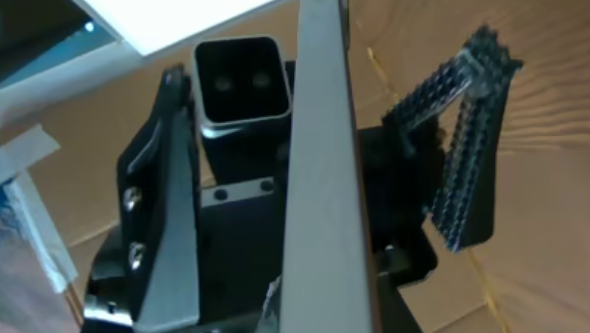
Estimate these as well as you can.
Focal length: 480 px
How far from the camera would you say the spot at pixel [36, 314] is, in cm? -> 75.8
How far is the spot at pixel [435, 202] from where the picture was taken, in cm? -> 18.5
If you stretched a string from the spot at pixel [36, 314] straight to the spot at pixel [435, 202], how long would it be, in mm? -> 756
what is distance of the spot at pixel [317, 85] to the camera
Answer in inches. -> 3.9
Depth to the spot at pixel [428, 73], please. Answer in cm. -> 62.2
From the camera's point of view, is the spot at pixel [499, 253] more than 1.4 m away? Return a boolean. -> false
